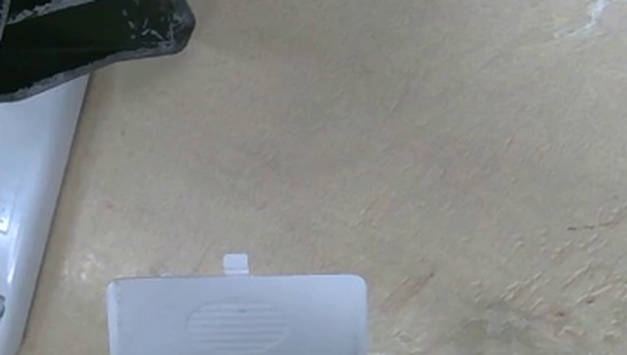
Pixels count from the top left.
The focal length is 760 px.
the spot at (312,216) camera range:
0.245 metres.
the spot at (110,120) camera depth:
0.257 metres.
the spot at (110,120) to the spot at (49,324) dist:
0.077 metres.
